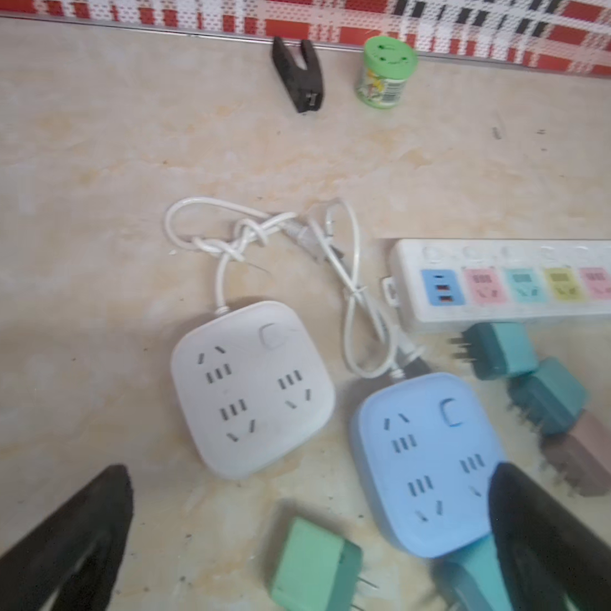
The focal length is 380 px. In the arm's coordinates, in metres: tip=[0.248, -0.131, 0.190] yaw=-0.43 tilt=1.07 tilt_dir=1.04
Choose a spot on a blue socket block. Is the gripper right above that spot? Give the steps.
Blue socket block: pixel (419, 459)
Going straight down, the gripper lands at: (254, 523)
Error right in the image ≈ 0.104 m
Error up in the image ≈ 0.031 m
Image right, in the arm's axes = (cos(yaw), sin(yaw)) = (cos(-0.43), sin(-0.43)) = (0.909, -0.417)
Image up, in the arm's axes = (-sin(yaw), cos(yaw)) = (0.417, 0.909)
Move = error right × image right + error up × image up = 0.104 × (0.909, -0.417) + 0.031 × (0.417, 0.909) = (0.107, -0.015) m
New position = tip + move = (0.248, -0.131) + (0.107, -0.015) = (0.355, -0.146) m
Distance to move = √(0.107² + (-0.015)²) = 0.108 m
Lined up (within 0.02 m)? 0.108 ≥ 0.02, so no
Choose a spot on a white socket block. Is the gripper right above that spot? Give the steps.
White socket block: pixel (250, 387)
Going straight down, the gripper lands at: (254, 523)
Error right in the image ≈ -0.011 m
Error up in the image ≈ 0.071 m
Image right, in the arm's axes = (cos(yaw), sin(yaw)) = (cos(-0.43), sin(-0.43)) = (0.909, -0.417)
Image up, in the arm's axes = (-sin(yaw), cos(yaw)) = (0.417, 0.909)
Move = error right × image right + error up × image up = -0.011 × (0.909, -0.417) + 0.071 × (0.417, 0.909) = (0.020, 0.069) m
New position = tip + move = (0.248, -0.131) + (0.020, 0.069) = (0.268, -0.062) m
Distance to move = √(0.020² + 0.069²) = 0.072 m
Lined up (within 0.02 m)? 0.072 ≥ 0.02, so no
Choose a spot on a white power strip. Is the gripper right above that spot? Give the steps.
White power strip: pixel (535, 282)
Going straight down, the gripper lands at: (254, 523)
Error right in the image ≈ 0.242 m
Error up in the image ≈ 0.175 m
Image right, in the arm's axes = (cos(yaw), sin(yaw)) = (cos(-0.43), sin(-0.43)) = (0.909, -0.417)
Image up, in the arm's axes = (-sin(yaw), cos(yaw)) = (0.417, 0.909)
Move = error right × image right + error up × image up = 0.242 × (0.909, -0.417) + 0.175 × (0.417, 0.909) = (0.293, 0.058) m
New position = tip + move = (0.248, -0.131) + (0.293, 0.058) = (0.541, -0.073) m
Distance to move = √(0.293² + 0.058²) = 0.299 m
Lined up (within 0.02 m)? 0.299 ≥ 0.02, so no
